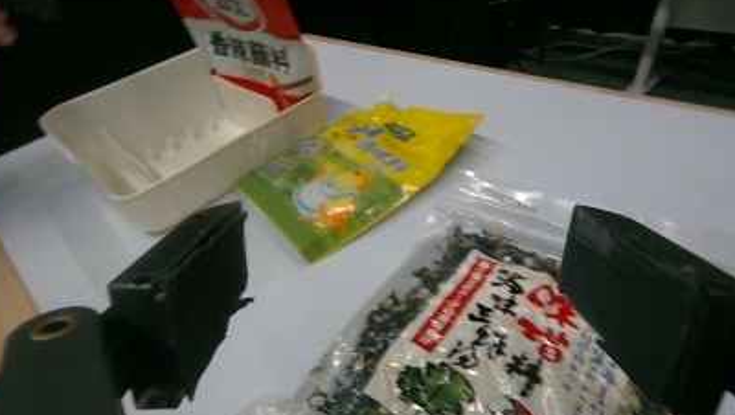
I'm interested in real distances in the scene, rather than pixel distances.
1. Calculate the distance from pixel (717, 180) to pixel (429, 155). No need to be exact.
about 22 cm
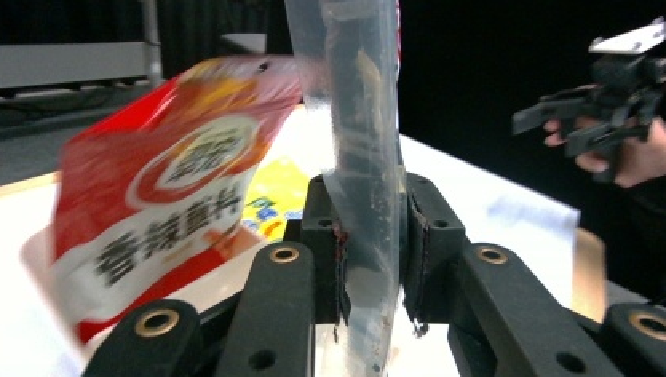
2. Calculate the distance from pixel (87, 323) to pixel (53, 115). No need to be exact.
about 198 cm
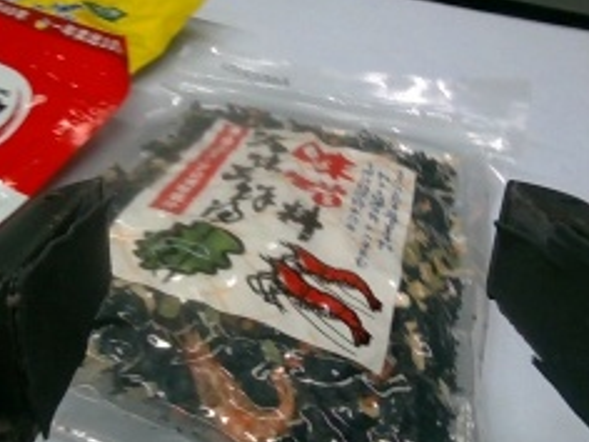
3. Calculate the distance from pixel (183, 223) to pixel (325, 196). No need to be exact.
about 6 cm
